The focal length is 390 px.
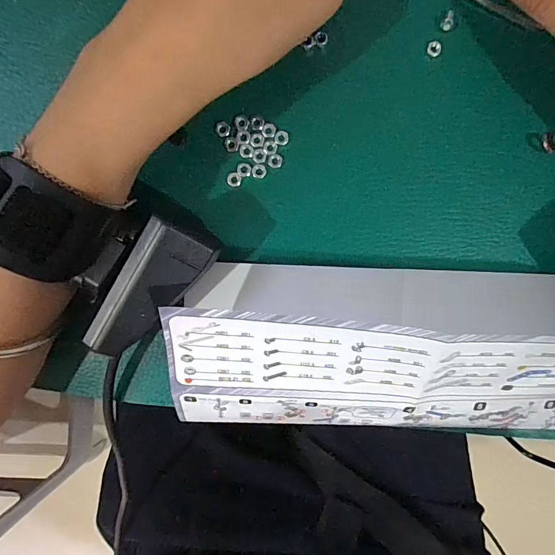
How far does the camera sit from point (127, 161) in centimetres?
14.5

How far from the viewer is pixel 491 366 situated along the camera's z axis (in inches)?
6.65

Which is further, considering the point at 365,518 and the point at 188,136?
the point at 365,518

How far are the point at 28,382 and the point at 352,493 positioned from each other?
0.262 m

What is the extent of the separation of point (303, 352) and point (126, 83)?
0.122m

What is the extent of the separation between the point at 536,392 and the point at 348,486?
0.200 metres

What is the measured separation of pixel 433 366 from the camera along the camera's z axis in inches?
6.51

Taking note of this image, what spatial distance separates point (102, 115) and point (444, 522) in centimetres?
39.5

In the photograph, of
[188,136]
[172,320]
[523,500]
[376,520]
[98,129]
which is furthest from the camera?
[523,500]

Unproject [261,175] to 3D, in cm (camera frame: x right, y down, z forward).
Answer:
(-0.8, -5.2, 19.7)

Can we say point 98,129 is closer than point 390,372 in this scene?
Yes

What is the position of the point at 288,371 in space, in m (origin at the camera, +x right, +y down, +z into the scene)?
(0.005, 0.043, 0.177)

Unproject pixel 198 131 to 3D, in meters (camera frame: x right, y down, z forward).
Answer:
(-0.039, -0.072, 0.193)

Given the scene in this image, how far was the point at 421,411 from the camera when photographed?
0.192m

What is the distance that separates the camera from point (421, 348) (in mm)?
159

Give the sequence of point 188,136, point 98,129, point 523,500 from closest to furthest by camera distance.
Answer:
1. point 98,129
2. point 188,136
3. point 523,500

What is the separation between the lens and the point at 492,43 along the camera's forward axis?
0.192 metres

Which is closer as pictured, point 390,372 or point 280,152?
point 390,372

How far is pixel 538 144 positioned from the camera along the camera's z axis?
0.198m

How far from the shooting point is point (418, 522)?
1.040ft

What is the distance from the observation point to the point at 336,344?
165 millimetres

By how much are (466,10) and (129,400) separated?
0.265 m

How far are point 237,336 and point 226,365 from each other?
0.77 inches
